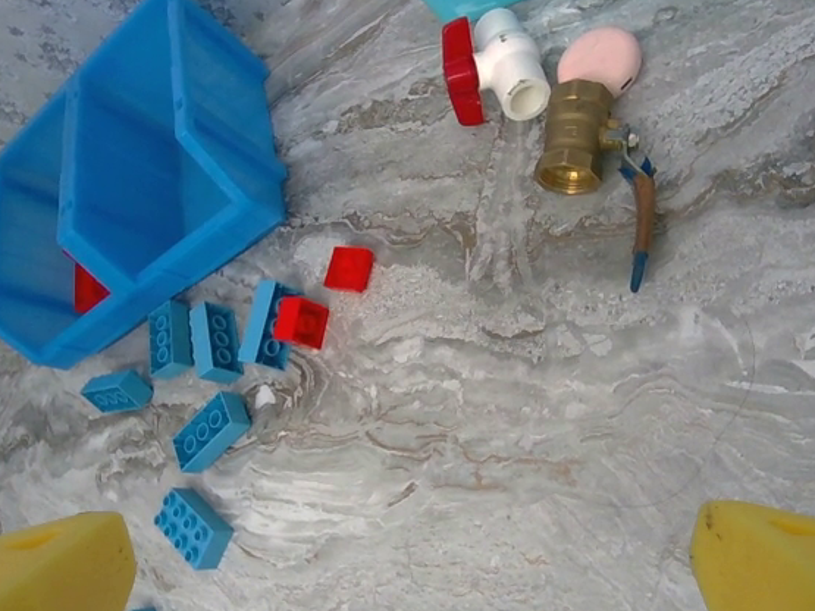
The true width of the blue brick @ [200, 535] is 3.7 cm.
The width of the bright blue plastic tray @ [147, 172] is 35.7 cm.
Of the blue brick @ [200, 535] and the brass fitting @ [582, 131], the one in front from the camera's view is the brass fitting.
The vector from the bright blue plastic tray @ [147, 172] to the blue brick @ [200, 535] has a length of 35.3 cm.
